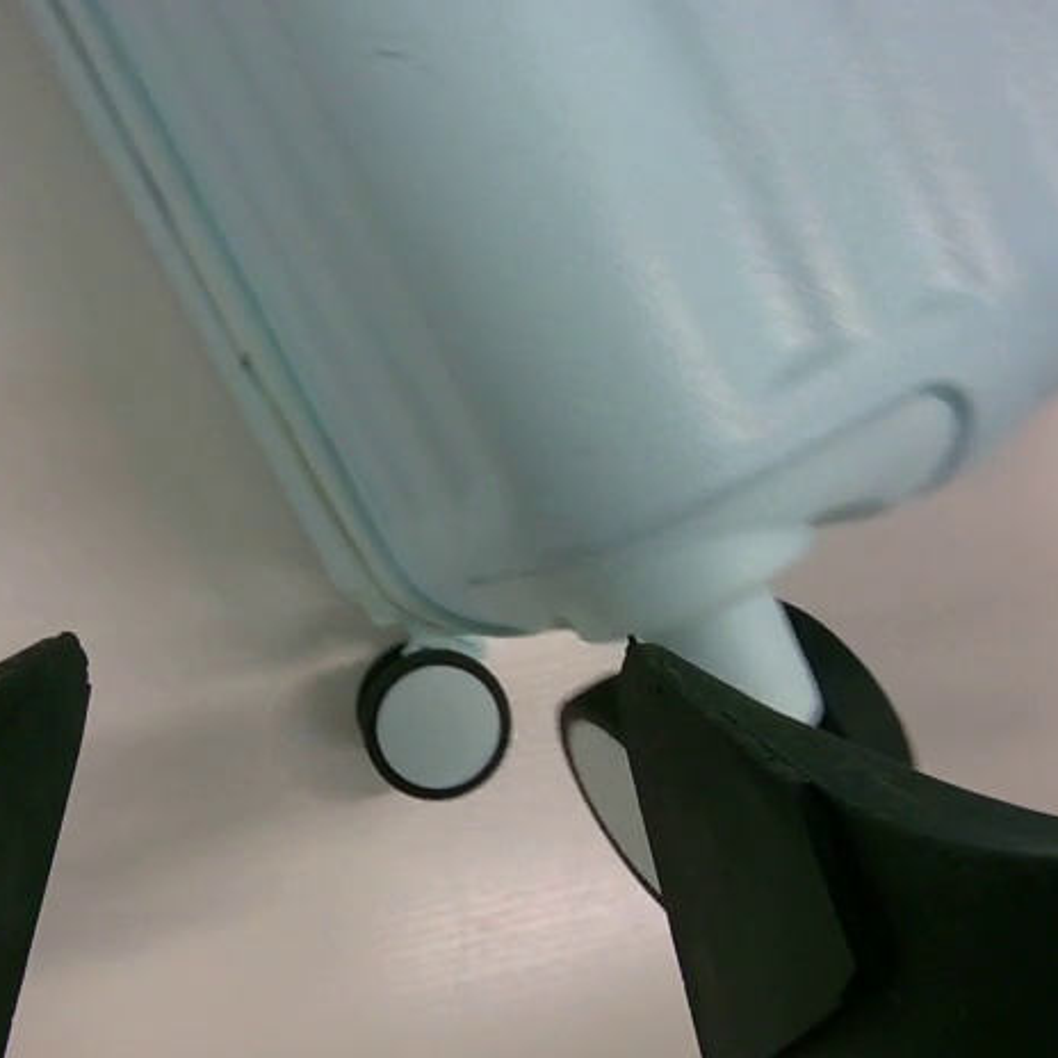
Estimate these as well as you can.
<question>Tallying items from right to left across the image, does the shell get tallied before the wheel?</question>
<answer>yes</answer>
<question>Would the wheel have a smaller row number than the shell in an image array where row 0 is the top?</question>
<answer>no</answer>
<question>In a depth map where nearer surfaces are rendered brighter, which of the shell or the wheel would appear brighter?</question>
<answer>the shell</answer>
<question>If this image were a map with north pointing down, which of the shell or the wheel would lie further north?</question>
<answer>the wheel</answer>
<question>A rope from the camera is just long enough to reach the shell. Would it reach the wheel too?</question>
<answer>no</answer>
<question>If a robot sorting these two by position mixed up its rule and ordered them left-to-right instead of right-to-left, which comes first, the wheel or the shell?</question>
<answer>the wheel</answer>
